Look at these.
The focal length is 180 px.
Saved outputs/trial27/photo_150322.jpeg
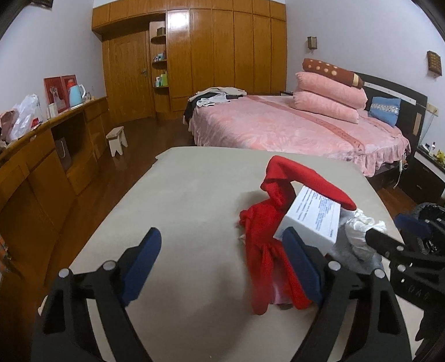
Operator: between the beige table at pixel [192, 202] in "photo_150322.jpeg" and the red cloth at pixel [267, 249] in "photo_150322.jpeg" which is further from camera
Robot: the beige table
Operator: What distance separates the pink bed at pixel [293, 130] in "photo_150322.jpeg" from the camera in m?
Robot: 0.822 m
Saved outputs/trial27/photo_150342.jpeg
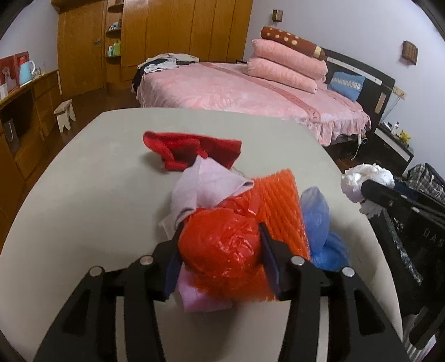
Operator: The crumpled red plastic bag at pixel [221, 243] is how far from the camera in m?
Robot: 0.088 m
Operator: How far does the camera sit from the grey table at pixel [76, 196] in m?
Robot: 0.183 m
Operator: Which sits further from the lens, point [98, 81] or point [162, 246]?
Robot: point [98, 81]
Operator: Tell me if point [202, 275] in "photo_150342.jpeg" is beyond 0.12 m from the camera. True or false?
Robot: false
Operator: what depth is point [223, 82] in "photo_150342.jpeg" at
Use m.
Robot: 0.885 m
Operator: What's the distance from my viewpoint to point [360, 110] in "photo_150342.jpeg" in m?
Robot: 1.292 m
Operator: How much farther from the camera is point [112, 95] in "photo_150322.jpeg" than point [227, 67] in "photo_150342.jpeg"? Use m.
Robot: 1.288 m
